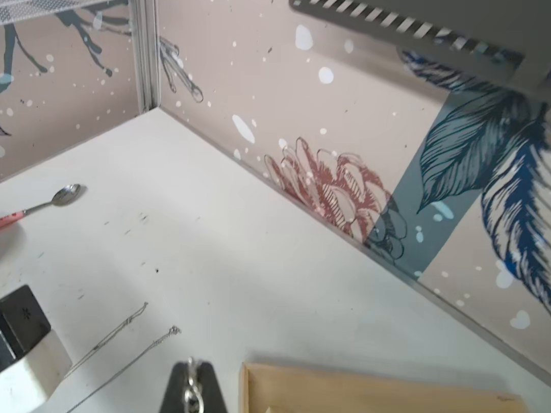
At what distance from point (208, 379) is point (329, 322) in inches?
17.16

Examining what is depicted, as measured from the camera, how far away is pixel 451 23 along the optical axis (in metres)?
0.269

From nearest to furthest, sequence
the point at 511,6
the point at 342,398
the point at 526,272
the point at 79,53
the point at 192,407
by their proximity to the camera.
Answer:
1. the point at 192,407
2. the point at 511,6
3. the point at 342,398
4. the point at 526,272
5. the point at 79,53

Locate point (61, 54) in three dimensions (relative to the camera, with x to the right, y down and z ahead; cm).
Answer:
(-39.8, -26.7, 55.9)

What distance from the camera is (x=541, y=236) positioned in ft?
1.593

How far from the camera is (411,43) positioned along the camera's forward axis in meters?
0.300

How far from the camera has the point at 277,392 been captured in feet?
1.402

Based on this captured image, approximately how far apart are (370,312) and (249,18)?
1.478 ft

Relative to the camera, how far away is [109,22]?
609mm

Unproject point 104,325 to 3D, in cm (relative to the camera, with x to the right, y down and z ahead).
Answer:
(-22.2, 14.6, 41.8)

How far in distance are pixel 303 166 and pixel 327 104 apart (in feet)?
0.386

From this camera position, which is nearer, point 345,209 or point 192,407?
point 192,407

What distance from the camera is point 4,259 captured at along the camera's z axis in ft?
1.426

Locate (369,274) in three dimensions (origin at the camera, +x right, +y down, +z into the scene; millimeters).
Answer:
(131, 92, 568)

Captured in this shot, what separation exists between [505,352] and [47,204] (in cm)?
69.0

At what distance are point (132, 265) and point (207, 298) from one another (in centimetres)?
12.1

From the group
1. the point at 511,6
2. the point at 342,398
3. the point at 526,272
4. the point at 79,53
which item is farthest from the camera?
the point at 79,53

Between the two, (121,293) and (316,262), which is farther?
(316,262)

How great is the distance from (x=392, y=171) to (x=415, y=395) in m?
0.266

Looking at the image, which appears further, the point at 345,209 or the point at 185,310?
the point at 345,209

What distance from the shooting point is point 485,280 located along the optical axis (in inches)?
21.61

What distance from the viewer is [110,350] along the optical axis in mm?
402

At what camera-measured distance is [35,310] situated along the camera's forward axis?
143 millimetres
